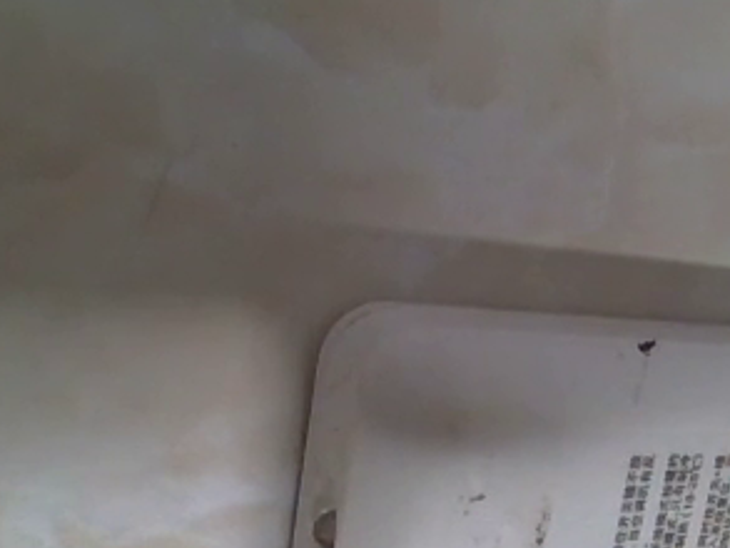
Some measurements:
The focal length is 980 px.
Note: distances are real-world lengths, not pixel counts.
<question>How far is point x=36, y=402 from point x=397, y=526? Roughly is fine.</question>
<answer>Around 4 cm.</answer>
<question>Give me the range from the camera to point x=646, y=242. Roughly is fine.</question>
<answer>Around 14 cm.</answer>
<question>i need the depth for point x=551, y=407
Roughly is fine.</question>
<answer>Around 12 cm.</answer>
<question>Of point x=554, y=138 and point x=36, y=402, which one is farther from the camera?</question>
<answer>Point x=554, y=138.</answer>
